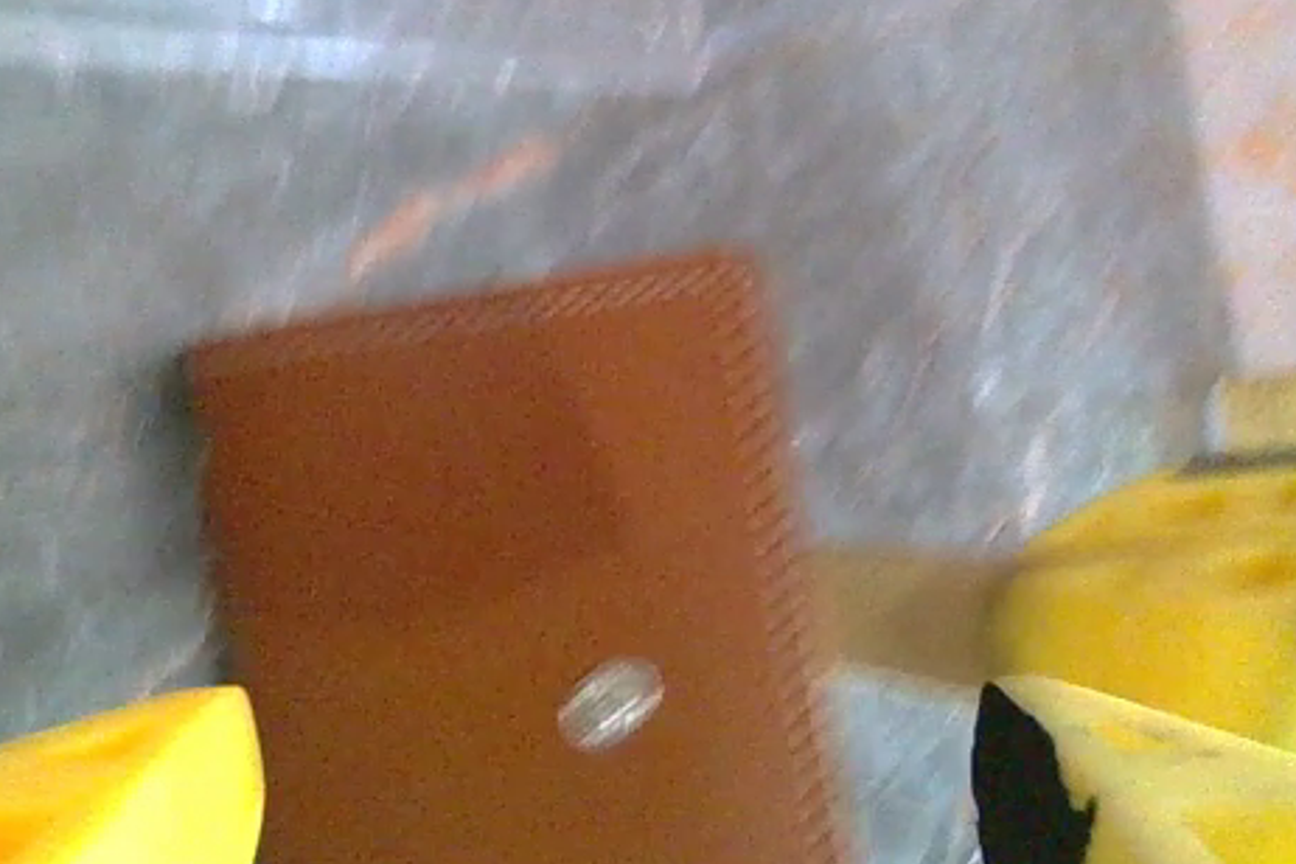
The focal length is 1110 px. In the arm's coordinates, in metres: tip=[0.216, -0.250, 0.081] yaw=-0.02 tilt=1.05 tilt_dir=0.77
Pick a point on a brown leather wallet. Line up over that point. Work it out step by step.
Brown leather wallet: at (517, 596)
Spot straight below the gripper: (171, 684)
Gap right in the picture ≈ 0.025 m
Gap up in the picture ≈ 0.011 m
Picture right, in the arm's axes = (cos(yaw), sin(yaw)) = (cos(-0.02), sin(-0.02)) = (1.000, -0.020)
Picture up, in the arm's axes = (-sin(yaw), cos(yaw)) = (0.020, 1.000)
Move = gap right × picture right + gap up × picture up = 0.025 × (1.000, -0.020) + 0.011 × (0.020, 1.000) = (0.025, 0.010) m
New position = tip + move = (0.216, -0.250) + (0.025, 0.010) = (0.241, -0.240) m
Distance to move = √(0.025² + 0.010²) = 0.027 m
Lined up to begin with (within 0.02 m)? 0.027 ≥ 0.02, so no
